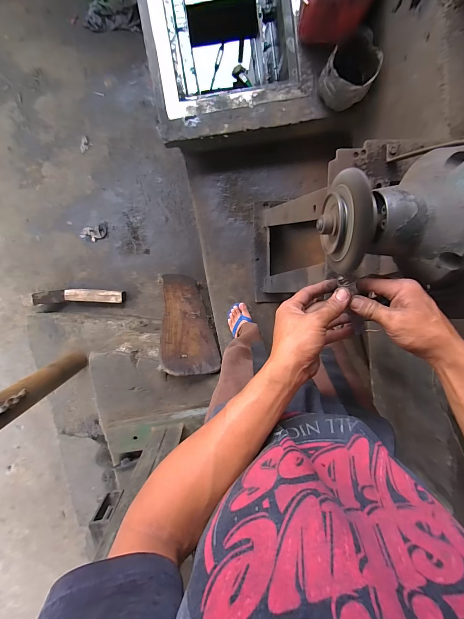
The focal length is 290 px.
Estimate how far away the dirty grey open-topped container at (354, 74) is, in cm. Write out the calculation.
Edge pixels: (372, 32), (327, 107)
Actual span: about 28.8 cm
Apparent span = sqrt((372 - 327)^2 + (107 - 32)^2) = 87 px
Distance = focal length * actual span / apparent span = 290 * 28.8 / 87 = 96.0 cm
